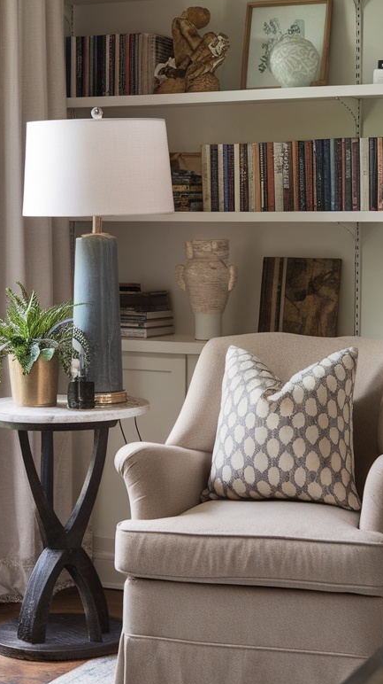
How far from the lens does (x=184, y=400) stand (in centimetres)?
380

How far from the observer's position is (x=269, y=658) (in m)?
2.79

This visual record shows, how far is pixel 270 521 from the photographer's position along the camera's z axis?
9.24 feet

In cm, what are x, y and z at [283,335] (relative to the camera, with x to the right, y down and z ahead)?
(27, -2, 342)

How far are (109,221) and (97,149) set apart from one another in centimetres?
108

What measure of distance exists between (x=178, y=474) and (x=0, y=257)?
1.07m

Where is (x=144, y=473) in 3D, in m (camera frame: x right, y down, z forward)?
(-0.12, 0.34, 2.97)

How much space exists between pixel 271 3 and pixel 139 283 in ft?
3.62

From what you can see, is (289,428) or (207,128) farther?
(207,128)

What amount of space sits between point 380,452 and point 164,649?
78 centimetres

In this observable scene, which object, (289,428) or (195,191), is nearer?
(289,428)

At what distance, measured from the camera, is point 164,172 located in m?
3.28

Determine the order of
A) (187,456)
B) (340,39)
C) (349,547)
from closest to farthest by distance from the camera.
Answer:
1. (349,547)
2. (187,456)
3. (340,39)

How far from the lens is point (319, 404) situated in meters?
3.00

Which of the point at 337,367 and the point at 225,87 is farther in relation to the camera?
the point at 225,87

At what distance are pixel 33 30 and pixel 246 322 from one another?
4.08 feet

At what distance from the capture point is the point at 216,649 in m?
2.82

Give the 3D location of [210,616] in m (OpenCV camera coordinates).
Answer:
(0.04, 0.65, 2.80)

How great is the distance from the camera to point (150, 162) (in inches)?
126

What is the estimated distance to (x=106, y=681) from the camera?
3.11 meters

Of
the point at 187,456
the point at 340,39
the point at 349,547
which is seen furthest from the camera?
the point at 340,39

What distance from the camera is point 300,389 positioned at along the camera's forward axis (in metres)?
3.01

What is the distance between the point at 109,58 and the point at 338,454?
5.86ft
